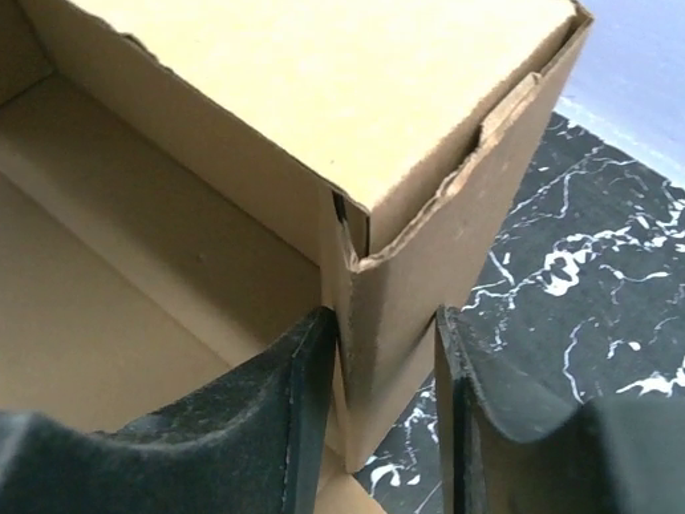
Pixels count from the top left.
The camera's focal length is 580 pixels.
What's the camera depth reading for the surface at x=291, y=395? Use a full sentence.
The estimated depth of the surface at x=291, y=395 from the camera is 0.096 metres.
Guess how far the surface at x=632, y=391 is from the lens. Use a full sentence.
From the viewpoint of this photo, the surface at x=632, y=391 is 0.294 metres away.
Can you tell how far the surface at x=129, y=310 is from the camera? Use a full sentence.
The surface at x=129, y=310 lies at roughly 0.269 metres from the camera.
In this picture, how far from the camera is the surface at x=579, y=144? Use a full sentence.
The estimated depth of the surface at x=579, y=144 from the camera is 0.462 metres.
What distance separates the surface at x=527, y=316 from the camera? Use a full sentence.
In this image, the depth of the surface at x=527, y=316 is roughly 0.321 metres.
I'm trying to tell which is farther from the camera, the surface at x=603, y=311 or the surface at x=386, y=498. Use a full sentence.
Of the surface at x=603, y=311 and the surface at x=386, y=498, the one farther from the camera is the surface at x=603, y=311.
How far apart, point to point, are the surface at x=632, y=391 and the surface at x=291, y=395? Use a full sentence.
The 3D distance between the surface at x=632, y=391 and the surface at x=291, y=395 comes to 0.263 metres.
